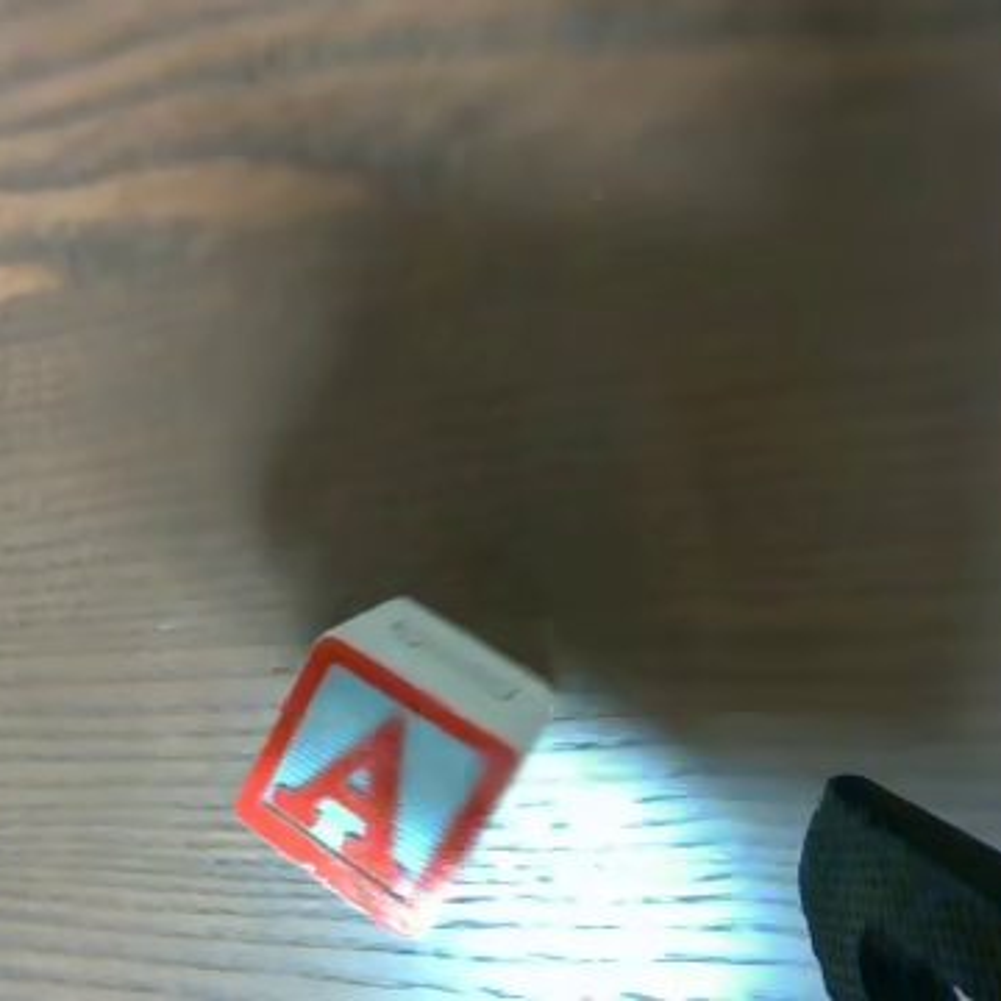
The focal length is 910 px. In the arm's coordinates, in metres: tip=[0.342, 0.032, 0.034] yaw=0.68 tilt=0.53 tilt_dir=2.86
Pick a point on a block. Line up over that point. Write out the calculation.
Block: pixel (390, 793)
Where the gripper would land: (414, 778)
Offset right in the image ≈ -0.003 m
Offset up in the image ≈ -0.002 m
Image right, in the arm's axes = (cos(yaw), sin(yaw)) = (cos(0.68), sin(0.68)) = (0.778, 0.629)
Image up, in the arm's axes = (-sin(yaw), cos(yaw)) = (-0.629, 0.778)
Move = offset right * image right + offset up * image up = -0.003 * (0.778, 0.629) + (-0.002) * (-0.629, 0.778) = (-0.001, -0.003) m
Target = tip + move = (0.342, 0.032) + (-0.001, -0.003) = (0.341, 0.029) m
Length of the move = sqrt((-0.001)^2 + (-0.003)^2) = 0.003 m
Lined up before moving (within 0.02 m)? 0.003 < 0.02, so yes
